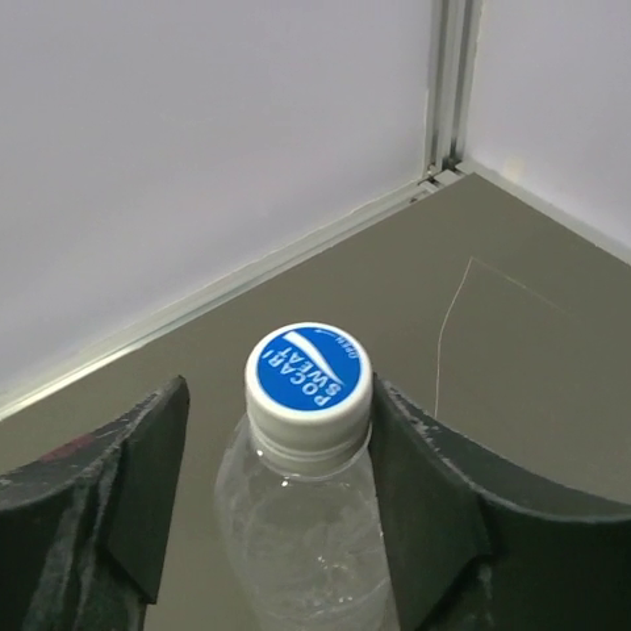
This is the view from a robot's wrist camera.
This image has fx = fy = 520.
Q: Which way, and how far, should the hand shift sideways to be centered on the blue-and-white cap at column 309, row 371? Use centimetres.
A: right 0.8cm
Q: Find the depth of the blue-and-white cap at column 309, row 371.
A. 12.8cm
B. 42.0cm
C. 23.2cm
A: A.
